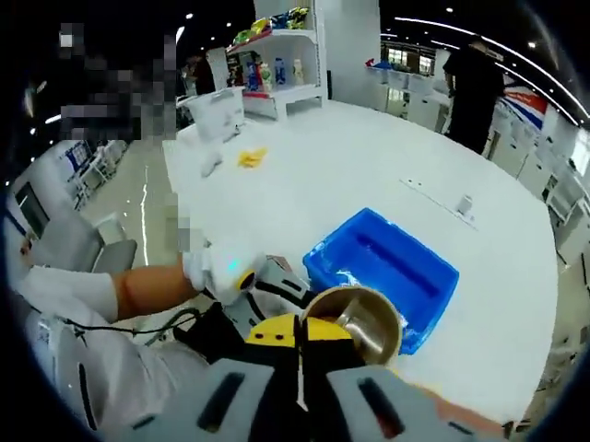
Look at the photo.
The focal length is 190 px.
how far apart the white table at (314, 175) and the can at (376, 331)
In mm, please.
506

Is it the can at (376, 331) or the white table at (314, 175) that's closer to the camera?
can

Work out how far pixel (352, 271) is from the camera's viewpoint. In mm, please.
355

